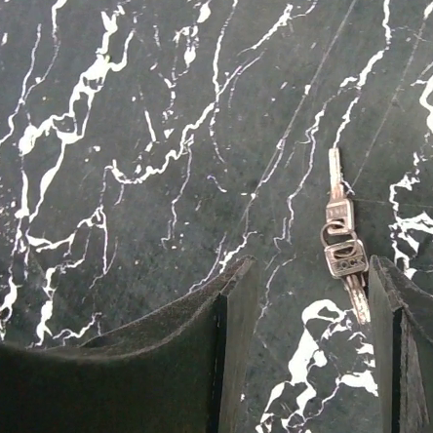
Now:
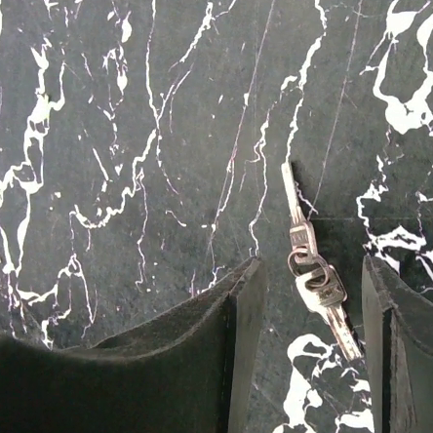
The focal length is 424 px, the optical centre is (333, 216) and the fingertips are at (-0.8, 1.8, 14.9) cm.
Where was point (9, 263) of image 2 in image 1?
[24, 208]
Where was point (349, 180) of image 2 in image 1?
[387, 170]
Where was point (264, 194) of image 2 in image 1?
[308, 172]
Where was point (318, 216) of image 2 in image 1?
[354, 196]
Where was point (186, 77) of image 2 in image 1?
[254, 62]
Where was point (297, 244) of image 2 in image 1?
[333, 217]
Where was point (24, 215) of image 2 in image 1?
[54, 163]
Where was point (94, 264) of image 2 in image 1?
[120, 218]
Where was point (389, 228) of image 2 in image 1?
[414, 214]
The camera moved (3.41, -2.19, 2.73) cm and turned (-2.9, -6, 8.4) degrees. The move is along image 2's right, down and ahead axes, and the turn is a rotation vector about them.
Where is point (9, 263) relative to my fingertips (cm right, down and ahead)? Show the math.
Same point in image 1: (24, 208)
Lens distortion: small
Without the rotation = (24, 208) rotated by (2.9, 6, -8.4) degrees = (88, 227)
Parallax in x = 88 - 9 = 79 px
Pixels from centre = 88 - 333 = -245 px
Depth = (focal length * move right - pixels from centre * move ahead) / parallax = (424 * 3.41 - (-245) * 2.73) / 79 = (1445.84 - (-668.85)) / 79 = 2114.69 / 79 = 26.8 cm
Right of the camera ≈ -20.8 cm
Down from the camera ≈ 3.1 cm
Offset = (right, down, depth) - fingertips = (-20.8, 3.1, 26.8) - (-0.8, 1.8, 14.9) = (-20.0, 1.3, 11.9) cm
Between the fingers? no
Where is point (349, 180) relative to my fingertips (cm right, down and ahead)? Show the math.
Same point in image 1: (387, 170)
Lens distortion: small
Without the rotation = (387, 170) rotated by (2.9, 6, -8.4) degrees = (424, 136)
Parallax in x = 424 - 349 = 75 px
Pixels from centre = 424 - 333 = 91 px
Depth = (focal length * move right - pixels from centre * move ahead) / parallax = (424 * 3.41 - 91 * 2.73) / 75 = (1445.84 - 248.43) / 75 = 1197.41 / 75 = 16.0 cm
Right of the camera = (x - centre x) * depth / focal length = (349 - 333) * 16.0 / 424 = 0.6 cm
Down from the camera = (y - centre y) * depth / focal length = (180 - 216) * 16.0 / 424 = -1.4 cm
Offset = (right, down, depth) - fingertips = (0.6, -1.4, 16.0) - (-0.8, 1.8, 14.9) = (1.4, -3.2, 1.1) cm
Between the fingers? no
